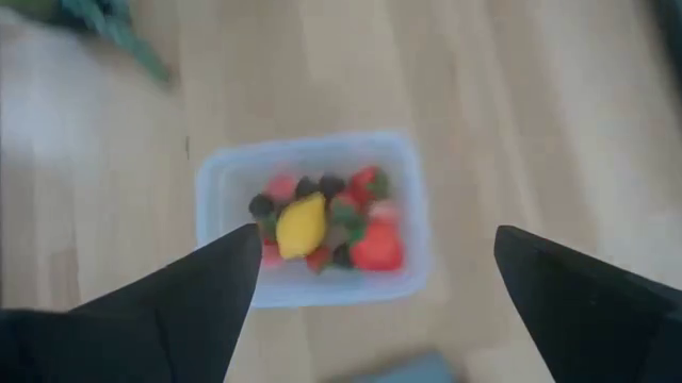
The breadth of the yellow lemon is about 4.5 cm.
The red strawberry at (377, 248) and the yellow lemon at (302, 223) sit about 6.8 cm from each other.
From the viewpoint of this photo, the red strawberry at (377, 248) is 29.2 cm away.
